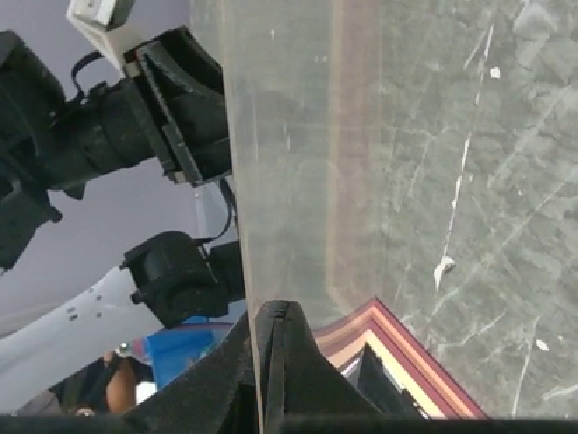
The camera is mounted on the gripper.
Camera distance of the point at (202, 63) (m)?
Looks like 0.449 metres.

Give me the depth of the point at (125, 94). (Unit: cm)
It's about 42.1 centimetres away.

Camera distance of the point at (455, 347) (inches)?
Roughly 15.4 inches.

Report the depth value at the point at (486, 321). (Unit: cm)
Around 35.5 centimetres.

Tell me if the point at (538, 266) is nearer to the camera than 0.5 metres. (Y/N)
Y

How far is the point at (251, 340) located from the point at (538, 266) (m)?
Roughly 0.237 metres.

